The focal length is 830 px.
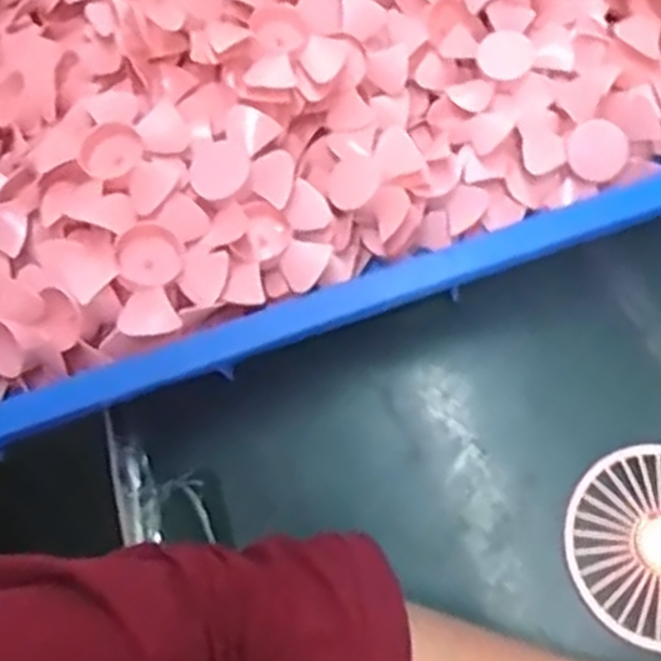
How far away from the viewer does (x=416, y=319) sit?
0.459m

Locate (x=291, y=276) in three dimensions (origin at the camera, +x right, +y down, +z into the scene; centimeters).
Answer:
(-1.8, -2.9, 42.1)

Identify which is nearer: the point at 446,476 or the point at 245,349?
the point at 245,349

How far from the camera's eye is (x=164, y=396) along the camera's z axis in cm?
46.6

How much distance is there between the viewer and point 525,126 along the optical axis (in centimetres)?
42.3

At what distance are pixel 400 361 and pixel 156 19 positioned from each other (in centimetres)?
22.7

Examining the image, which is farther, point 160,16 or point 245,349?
point 160,16

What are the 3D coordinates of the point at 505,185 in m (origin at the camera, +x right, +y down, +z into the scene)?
(0.095, -0.079, 0.435)

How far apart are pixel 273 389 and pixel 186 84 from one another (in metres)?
0.174

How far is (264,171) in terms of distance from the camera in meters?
0.418

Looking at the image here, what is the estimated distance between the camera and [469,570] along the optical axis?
0.419 m

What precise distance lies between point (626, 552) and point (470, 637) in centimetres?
8.9

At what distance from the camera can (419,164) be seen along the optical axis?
0.426 metres

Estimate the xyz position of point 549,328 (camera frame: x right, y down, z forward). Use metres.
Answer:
(0.119, -0.003, 0.446)

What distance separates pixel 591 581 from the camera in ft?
1.318

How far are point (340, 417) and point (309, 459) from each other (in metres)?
0.026

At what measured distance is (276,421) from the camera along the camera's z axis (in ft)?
1.503

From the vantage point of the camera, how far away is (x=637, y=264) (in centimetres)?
43.9

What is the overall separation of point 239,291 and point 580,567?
20.7cm

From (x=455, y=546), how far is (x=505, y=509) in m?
0.031
